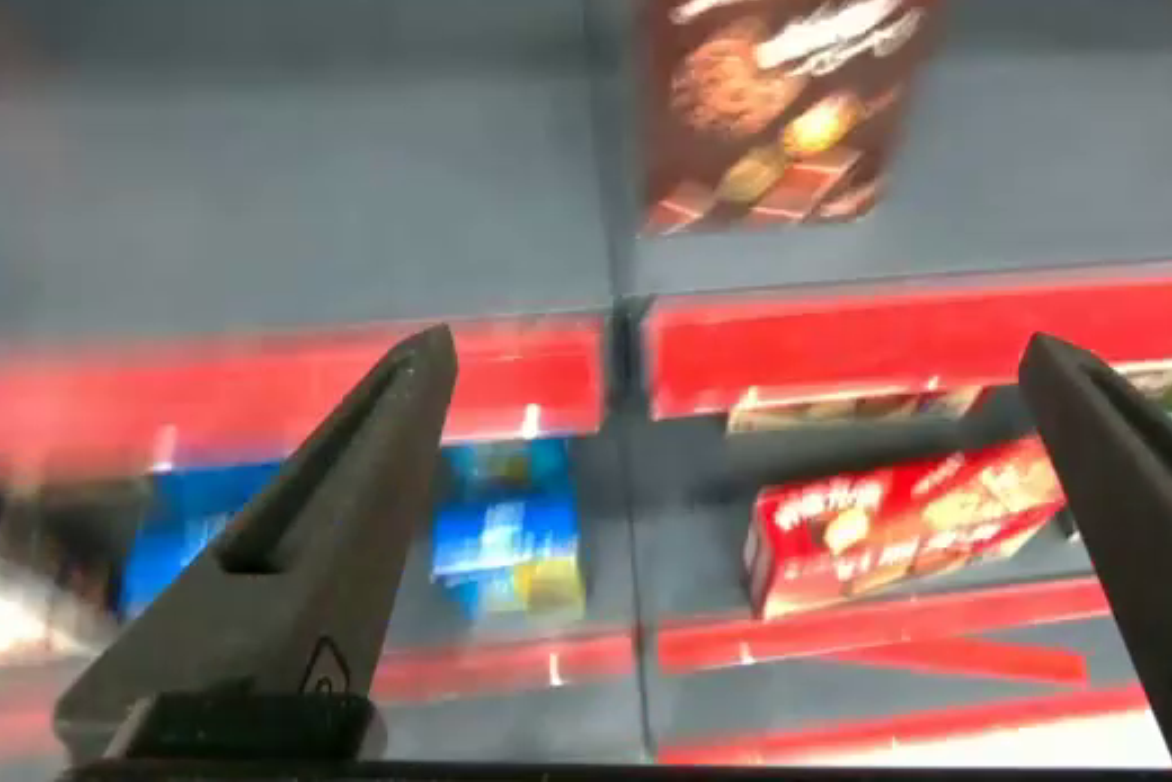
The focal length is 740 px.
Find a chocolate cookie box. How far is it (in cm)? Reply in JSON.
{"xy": [787, 50], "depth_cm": 23.0}
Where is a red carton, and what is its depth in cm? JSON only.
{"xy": [862, 530], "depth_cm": 53.2}
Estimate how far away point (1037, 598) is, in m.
0.62
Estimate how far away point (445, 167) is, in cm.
30.5
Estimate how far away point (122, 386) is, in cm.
25.6
